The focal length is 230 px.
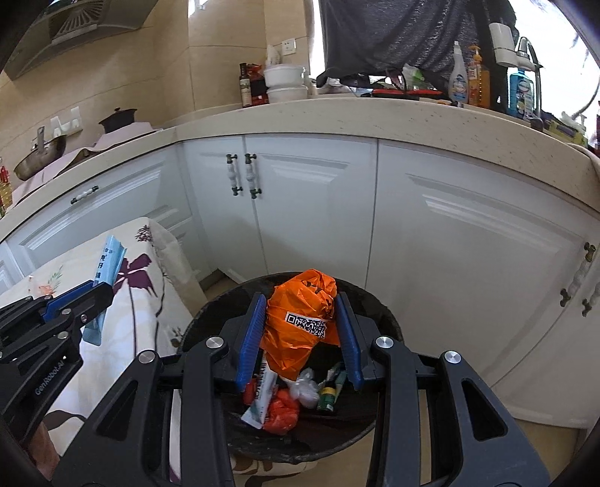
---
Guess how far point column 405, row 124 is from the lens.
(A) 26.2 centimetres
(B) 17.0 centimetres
(A) 26.2 centimetres
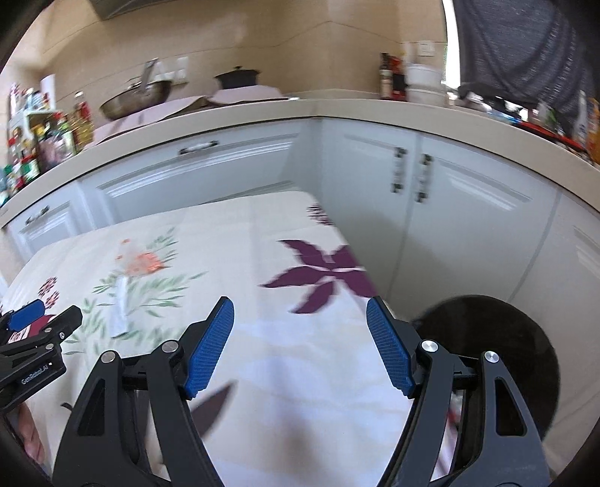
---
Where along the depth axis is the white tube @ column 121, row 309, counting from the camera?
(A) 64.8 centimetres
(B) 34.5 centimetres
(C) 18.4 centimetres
(C) 18.4 centimetres
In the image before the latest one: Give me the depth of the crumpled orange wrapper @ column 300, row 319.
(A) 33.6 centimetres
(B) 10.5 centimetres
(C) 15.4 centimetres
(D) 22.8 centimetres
(B) 10.5 centimetres
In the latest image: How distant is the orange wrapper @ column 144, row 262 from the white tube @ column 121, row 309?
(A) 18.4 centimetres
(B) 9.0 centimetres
(B) 9.0 centimetres
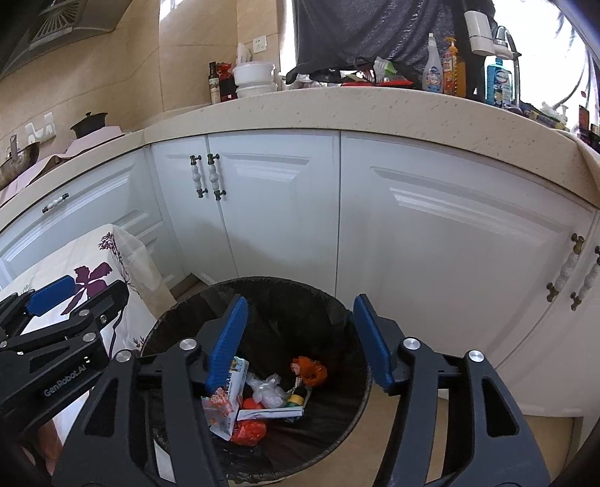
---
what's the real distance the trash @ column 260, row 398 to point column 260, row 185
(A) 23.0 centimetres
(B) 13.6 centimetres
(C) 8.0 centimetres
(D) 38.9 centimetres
(D) 38.9 centimetres
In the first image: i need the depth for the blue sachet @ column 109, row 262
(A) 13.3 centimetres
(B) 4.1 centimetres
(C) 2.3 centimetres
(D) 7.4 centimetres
(A) 13.3 centimetres
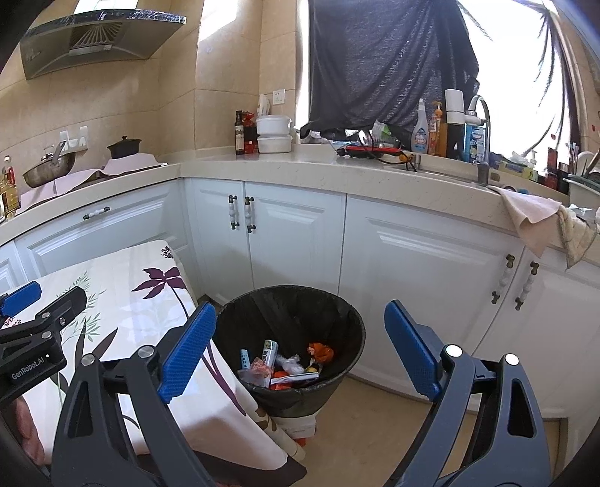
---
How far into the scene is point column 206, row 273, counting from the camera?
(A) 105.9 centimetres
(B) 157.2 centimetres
(A) 105.9 centimetres
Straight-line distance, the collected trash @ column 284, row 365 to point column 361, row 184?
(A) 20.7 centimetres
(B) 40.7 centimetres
(B) 40.7 centimetres
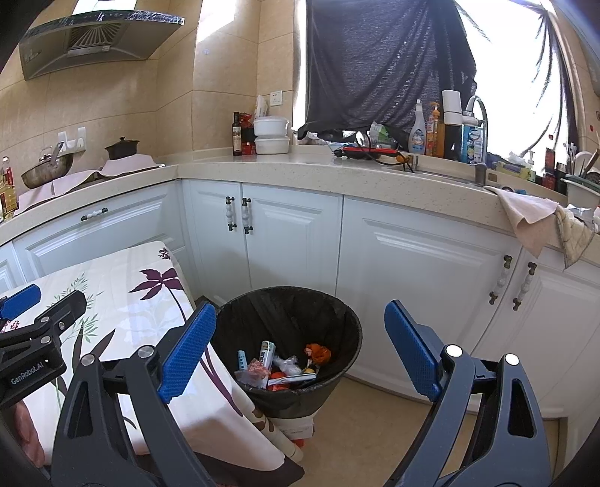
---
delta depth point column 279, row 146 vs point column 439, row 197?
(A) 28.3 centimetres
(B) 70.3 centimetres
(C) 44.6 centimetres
(B) 70.3 centimetres
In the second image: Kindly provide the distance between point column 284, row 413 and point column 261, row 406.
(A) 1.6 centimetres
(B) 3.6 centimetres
(A) 1.6 centimetres
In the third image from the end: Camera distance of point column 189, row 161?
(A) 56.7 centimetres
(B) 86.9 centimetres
(A) 56.7 centimetres
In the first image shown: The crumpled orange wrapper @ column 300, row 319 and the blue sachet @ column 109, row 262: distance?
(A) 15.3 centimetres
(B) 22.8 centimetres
(A) 15.3 centimetres
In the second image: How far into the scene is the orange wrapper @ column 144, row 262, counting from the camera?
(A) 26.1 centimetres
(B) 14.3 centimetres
(A) 26.1 centimetres
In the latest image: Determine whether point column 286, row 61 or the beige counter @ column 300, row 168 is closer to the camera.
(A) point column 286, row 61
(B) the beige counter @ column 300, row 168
(B) the beige counter @ column 300, row 168
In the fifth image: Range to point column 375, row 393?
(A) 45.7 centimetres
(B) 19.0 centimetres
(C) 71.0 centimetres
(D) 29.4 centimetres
(C) 71.0 centimetres
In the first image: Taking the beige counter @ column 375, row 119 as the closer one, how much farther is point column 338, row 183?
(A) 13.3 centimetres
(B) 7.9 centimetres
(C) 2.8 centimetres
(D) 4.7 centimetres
(A) 13.3 centimetres
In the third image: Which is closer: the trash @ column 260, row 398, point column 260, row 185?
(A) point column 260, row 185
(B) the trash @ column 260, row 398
(B) the trash @ column 260, row 398
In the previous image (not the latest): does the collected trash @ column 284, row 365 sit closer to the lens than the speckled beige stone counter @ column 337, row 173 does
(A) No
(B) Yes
(B) Yes
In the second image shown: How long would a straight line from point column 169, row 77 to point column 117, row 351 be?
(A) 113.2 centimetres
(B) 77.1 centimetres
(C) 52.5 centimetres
(A) 113.2 centimetres
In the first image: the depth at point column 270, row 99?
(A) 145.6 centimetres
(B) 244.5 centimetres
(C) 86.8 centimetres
(C) 86.8 centimetres
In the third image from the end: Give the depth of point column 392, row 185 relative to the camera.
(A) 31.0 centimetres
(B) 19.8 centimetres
(A) 31.0 centimetres
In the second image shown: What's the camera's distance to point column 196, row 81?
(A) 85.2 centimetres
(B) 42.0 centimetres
(A) 85.2 centimetres
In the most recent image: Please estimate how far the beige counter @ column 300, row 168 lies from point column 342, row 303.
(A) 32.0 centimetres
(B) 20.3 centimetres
(A) 32.0 centimetres
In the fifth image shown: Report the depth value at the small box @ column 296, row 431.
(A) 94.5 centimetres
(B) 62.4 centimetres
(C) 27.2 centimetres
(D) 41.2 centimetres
(D) 41.2 centimetres
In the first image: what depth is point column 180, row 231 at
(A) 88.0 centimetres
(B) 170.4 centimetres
(A) 88.0 centimetres
